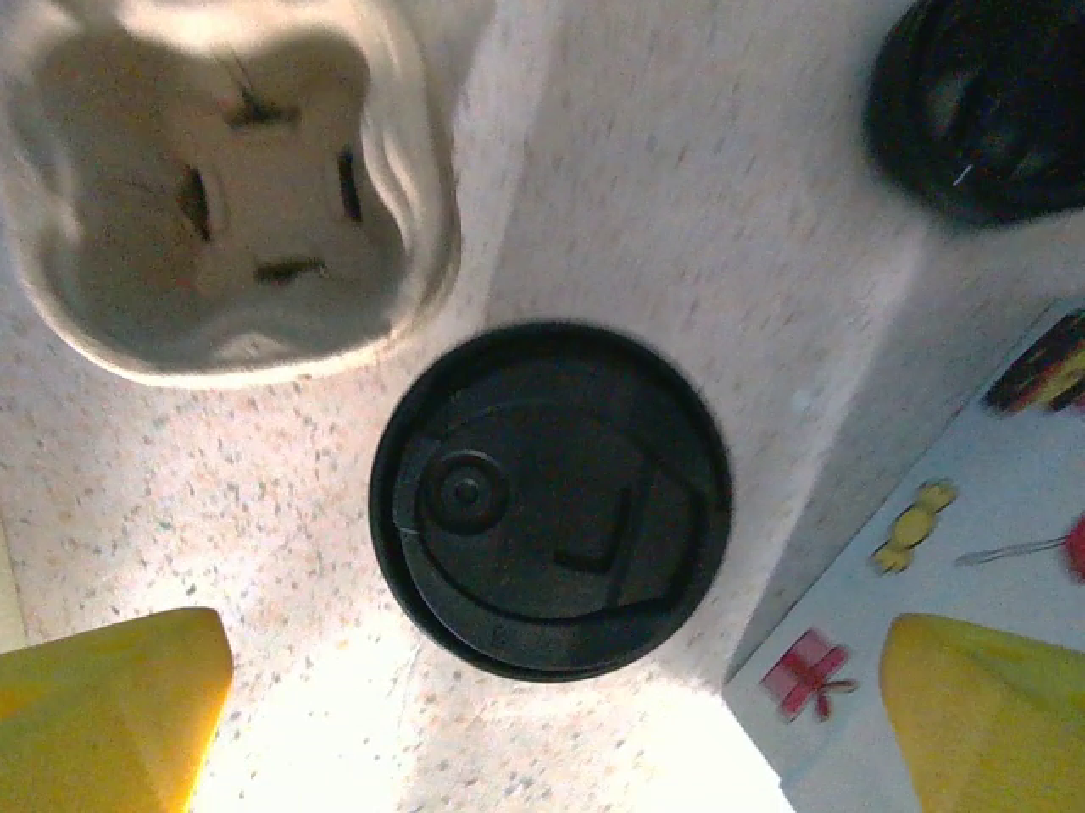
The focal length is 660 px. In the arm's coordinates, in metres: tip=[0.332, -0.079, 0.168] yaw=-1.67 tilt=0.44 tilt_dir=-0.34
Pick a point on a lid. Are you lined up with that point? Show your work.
Lid: pixel (551, 500)
Where the gripper would land: (525, 544)
Gap right in the picture ≈ 0.006 m
Gap up in the picture ≈ 0.010 m
Picture right, in the arm's axes = (cos(yaw), sin(yaw)) = (cos(-1.67), sin(-1.67)) = (-0.099, -0.995)
Picture up, in the arm's axes = (-sin(yaw), cos(yaw)) = (0.995, -0.099)
Move = gap right × picture right + gap up × picture up = 0.006 × (-0.099, -0.995) + 0.010 × (0.995, -0.099) = (0.009, -0.007) m
Goal = tip + move = (0.332, -0.079) + (0.009, -0.007) = (0.341, -0.086) m
Length of the move = √(0.009² + (-0.007)²) = 0.011 m
Lined up (within 0.02 m)? 0.011 < 0.02, so yes
